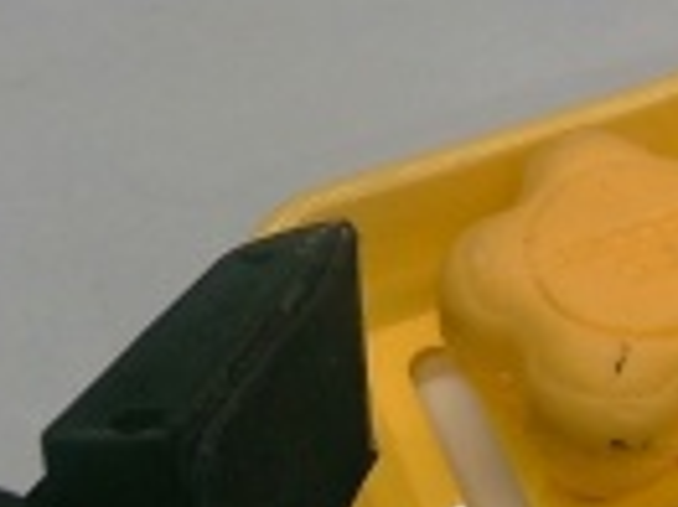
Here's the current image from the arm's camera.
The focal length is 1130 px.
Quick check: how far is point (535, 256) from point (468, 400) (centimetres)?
4.2 centimetres.
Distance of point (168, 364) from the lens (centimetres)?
7.9 centimetres.
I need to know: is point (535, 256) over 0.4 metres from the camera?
No.
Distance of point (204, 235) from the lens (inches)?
10.1 inches.
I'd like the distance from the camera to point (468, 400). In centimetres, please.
21.2 centimetres.
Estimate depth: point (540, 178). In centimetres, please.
19.6 centimetres.
